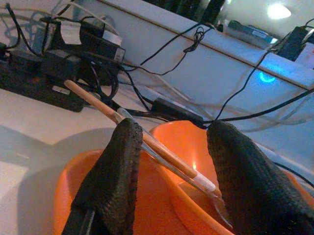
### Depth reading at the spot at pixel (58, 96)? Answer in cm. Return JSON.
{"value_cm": 30.0}

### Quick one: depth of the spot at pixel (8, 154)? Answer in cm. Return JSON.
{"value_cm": 17.9}

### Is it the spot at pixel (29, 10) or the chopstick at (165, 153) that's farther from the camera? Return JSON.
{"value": "spot at pixel (29, 10)"}

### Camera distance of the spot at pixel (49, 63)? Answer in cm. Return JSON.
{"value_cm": 27.4}

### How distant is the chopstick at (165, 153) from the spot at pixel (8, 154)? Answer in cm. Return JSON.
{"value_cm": 14.3}

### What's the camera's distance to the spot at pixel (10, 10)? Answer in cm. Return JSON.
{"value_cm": 40.3}

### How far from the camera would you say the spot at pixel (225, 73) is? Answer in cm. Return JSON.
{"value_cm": 47.0}

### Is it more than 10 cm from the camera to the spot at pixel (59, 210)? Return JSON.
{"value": true}

